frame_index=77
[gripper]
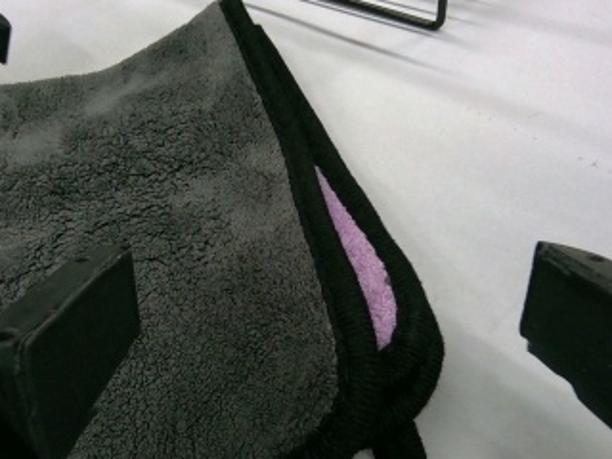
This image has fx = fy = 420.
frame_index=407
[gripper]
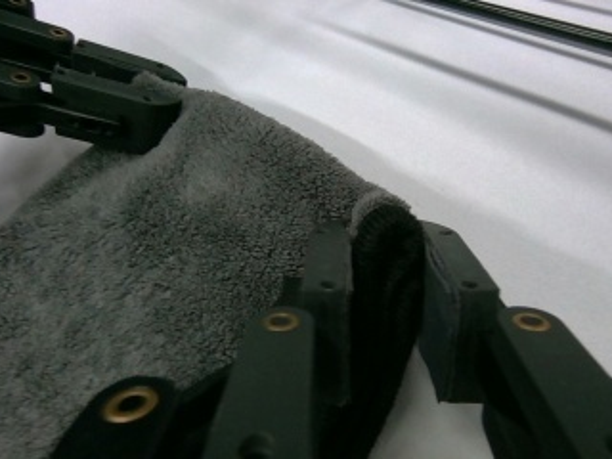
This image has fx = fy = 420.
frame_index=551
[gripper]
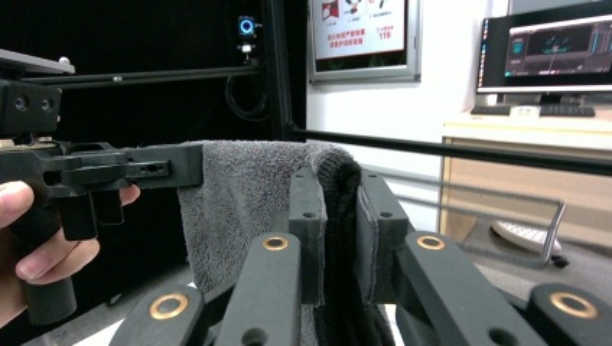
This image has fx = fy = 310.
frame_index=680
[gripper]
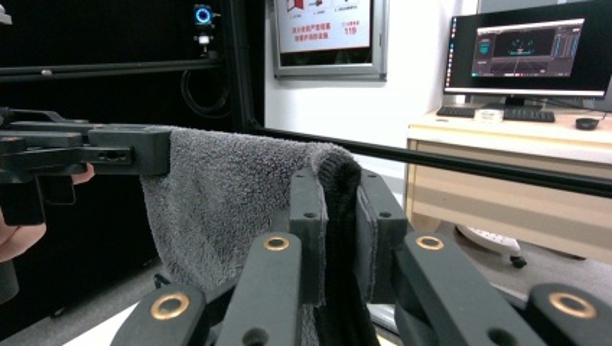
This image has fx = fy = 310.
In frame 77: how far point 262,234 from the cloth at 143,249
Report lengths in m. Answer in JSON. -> {"value_m": 0.039}
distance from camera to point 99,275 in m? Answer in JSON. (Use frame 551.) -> {"value_m": 1.278}
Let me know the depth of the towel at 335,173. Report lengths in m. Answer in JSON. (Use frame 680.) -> {"value_m": 0.105}
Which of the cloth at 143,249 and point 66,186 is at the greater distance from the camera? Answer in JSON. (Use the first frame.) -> {"value": "point 66,186"}
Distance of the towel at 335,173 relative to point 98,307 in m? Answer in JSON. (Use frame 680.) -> {"value_m": 1.601}
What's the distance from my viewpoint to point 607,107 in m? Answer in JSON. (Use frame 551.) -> {"value_m": 1.267}
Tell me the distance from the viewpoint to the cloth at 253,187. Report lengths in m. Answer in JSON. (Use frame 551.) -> {"value_m": 0.143}
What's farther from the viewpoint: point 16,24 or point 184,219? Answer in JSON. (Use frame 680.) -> {"value": "point 16,24"}
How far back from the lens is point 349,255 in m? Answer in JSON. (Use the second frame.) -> {"value_m": 0.081}
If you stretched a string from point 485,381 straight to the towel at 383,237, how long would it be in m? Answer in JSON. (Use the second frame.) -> {"value_m": 0.033}
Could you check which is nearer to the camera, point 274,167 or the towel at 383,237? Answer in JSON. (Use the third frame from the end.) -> {"value": "towel at 383,237"}
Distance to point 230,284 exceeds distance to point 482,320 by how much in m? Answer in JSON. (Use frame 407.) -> {"value_m": 0.035}
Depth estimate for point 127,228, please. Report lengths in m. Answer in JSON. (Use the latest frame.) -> {"value_m": 1.383}
